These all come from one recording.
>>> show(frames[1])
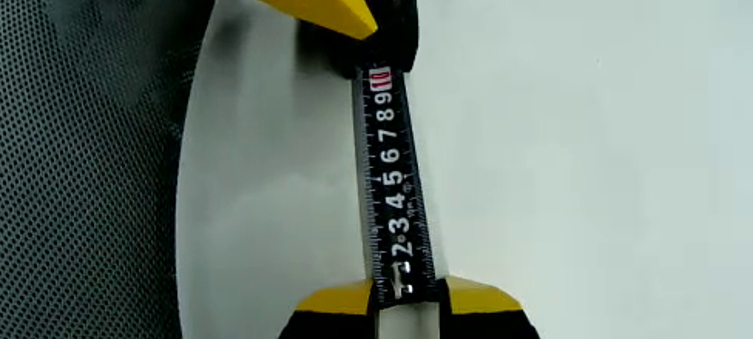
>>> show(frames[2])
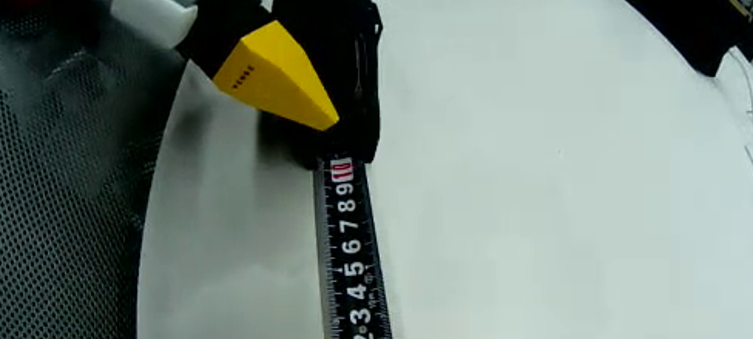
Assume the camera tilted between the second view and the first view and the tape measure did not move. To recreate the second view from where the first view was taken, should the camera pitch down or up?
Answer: up
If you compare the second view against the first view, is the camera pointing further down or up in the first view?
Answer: down
